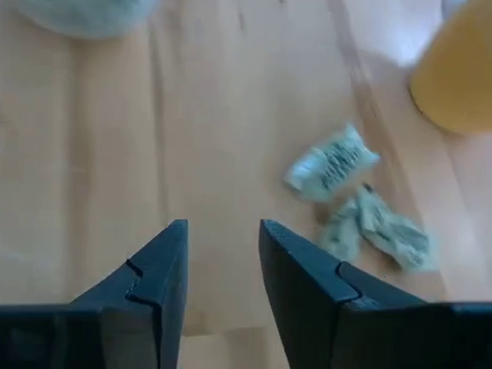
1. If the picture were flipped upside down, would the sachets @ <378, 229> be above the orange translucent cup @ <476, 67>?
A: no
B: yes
B
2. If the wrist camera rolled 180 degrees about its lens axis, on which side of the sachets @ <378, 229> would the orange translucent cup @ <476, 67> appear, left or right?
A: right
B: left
B
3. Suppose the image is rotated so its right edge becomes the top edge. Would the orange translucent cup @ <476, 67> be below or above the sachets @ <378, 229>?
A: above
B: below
A
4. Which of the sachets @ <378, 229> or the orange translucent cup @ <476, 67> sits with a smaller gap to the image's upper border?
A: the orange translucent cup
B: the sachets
A
